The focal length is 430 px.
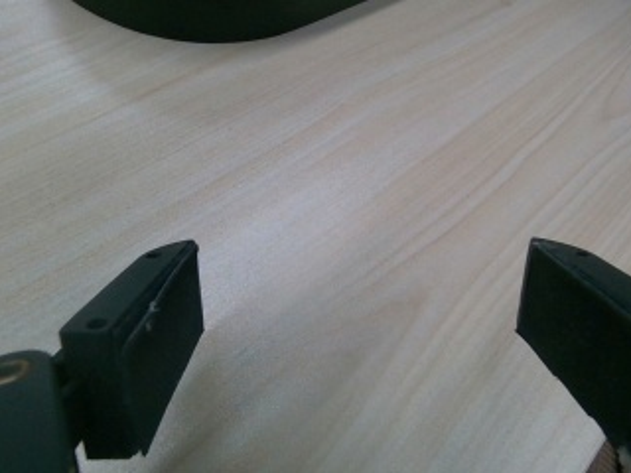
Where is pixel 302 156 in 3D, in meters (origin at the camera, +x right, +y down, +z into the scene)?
(-0.005, -0.030, 0.159)

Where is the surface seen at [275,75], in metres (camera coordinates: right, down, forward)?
(-0.016, -0.065, 0.174)

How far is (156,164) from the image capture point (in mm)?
147

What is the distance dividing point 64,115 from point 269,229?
8.2 cm

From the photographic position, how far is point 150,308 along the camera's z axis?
72mm

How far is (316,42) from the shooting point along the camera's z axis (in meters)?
0.187

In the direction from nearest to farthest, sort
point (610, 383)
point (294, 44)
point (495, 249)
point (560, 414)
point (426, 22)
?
point (610, 383)
point (560, 414)
point (495, 249)
point (294, 44)
point (426, 22)

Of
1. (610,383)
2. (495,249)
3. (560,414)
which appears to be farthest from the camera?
(495,249)

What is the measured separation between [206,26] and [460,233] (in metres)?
0.126

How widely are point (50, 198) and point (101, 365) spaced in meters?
0.094

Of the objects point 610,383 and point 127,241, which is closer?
point 610,383

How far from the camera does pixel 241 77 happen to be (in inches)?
6.71

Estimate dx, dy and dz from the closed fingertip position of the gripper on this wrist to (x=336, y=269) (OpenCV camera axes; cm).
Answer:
(-0.4, 0.3, 2.8)

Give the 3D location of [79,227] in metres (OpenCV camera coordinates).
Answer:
(-0.073, -0.003, 0.133)

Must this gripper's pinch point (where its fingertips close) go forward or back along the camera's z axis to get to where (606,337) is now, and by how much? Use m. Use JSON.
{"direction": "back", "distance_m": 0.041}

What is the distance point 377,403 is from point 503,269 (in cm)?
6.8

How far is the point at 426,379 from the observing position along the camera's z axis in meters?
0.130

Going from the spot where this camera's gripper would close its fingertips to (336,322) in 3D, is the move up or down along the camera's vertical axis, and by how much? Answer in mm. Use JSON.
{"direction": "down", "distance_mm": 19}

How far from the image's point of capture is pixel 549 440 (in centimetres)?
12.8

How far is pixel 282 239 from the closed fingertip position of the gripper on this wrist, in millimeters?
37

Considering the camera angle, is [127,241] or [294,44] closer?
[127,241]

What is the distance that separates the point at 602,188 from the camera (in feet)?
0.588

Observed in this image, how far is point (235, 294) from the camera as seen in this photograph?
132 mm

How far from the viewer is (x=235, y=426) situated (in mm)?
116

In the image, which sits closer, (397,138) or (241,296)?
(241,296)

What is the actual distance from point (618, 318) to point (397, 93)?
0.136 m

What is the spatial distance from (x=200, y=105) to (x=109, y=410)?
123 mm
